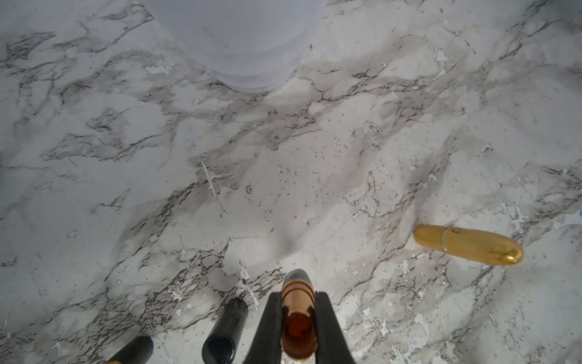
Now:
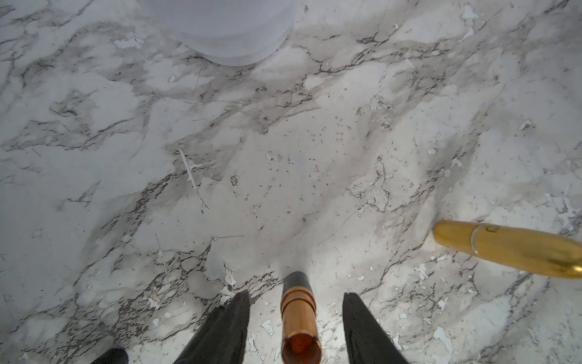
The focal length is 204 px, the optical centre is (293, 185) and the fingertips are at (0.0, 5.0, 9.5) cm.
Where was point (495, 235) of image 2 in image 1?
[458, 235]
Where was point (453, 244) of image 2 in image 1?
[429, 244]
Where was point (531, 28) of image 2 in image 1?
[490, 71]
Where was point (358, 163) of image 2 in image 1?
[353, 177]
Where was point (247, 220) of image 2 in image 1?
[260, 224]
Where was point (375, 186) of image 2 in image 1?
[366, 196]
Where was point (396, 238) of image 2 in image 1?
[384, 239]
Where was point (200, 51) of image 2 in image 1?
[221, 79]
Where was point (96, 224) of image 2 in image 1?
[126, 225]
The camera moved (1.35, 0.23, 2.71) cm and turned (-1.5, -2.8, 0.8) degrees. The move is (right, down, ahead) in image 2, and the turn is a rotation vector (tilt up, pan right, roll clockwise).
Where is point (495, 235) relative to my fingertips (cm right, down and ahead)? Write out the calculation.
Same point in image 1: (458, 235)
Lens distortion: small
With the camera's turn undone = (458, 235) rotated by (1.5, 2.8, -0.8) degrees = (475, 229)
Shift in x = 475 - 495 = -20 px
Pixels from centre = 475 - 293 = 182 px
Depth = (focal length × move right - pixels from centre × move ahead) / shift = (204 × 1.35 - 182 × 2.71) / (-20) = (275.4 - 493.22) / (-20) = -217.82 / (-20) = 10.9 cm
Right of the camera ≈ 10.8 cm
Down from the camera ≈ 2.5 cm
From the fingertips = (right, down, depth) - fingertips = (10.8, 2.5, 10.9) - (0.0, 5.0, 9.5) = (10.8, -2.5, 1.4) cm
Between the fingers? no
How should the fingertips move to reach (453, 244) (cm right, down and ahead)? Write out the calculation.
Same point in image 1: (429, 244)
Lens distortion: small
With the camera's turn undone = (429, 244) rotated by (1.5, 2.8, -0.8) degrees = (444, 238)
Shift in x = 444 - 453 = -9 px, too small to triangulate
Depth ≈ 12.8 cm
Right of the camera ≈ 10.1 cm
Down from the camera ≈ 3.5 cm
From the fingertips = (right, down, depth) - fingertips = (10.1, 3.5, 12.8) - (0.0, 5.0, 9.5) = (10.1, -1.5, 3.3) cm
Between the fingers? no
